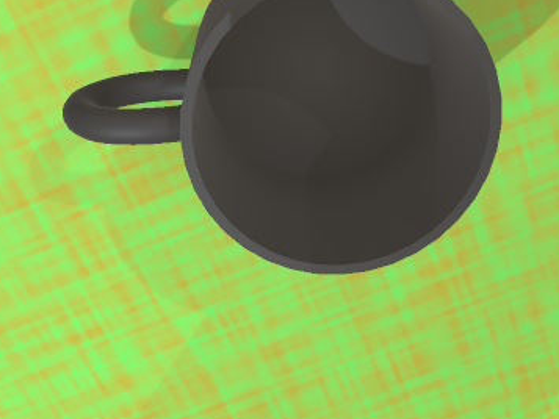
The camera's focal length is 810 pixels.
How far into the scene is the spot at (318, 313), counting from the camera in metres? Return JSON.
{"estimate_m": 0.32}

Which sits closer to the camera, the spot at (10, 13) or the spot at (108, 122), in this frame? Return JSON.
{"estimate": "spot at (108, 122)"}

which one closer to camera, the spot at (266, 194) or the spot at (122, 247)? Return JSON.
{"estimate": "spot at (266, 194)"}

